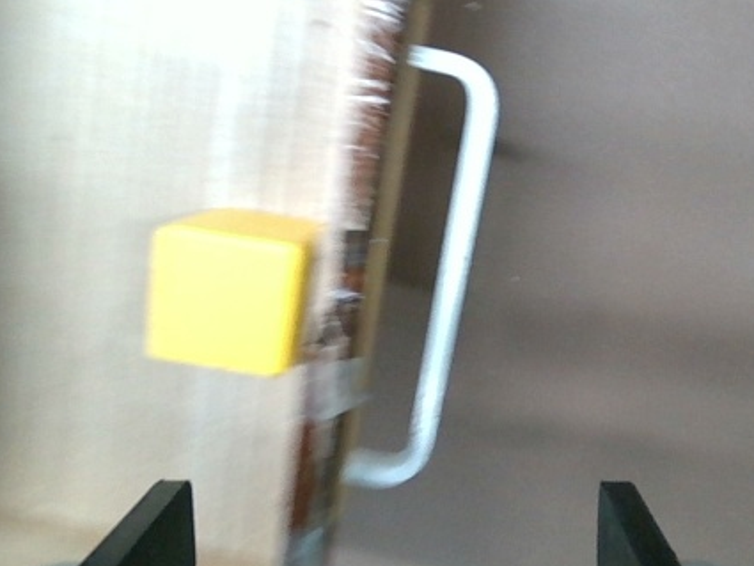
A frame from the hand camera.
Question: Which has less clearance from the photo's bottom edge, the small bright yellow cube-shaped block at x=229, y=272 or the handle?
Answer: The handle

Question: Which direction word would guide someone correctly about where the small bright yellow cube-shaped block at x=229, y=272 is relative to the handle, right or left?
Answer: Left

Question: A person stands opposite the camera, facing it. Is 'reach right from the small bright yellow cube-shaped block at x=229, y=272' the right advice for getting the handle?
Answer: No

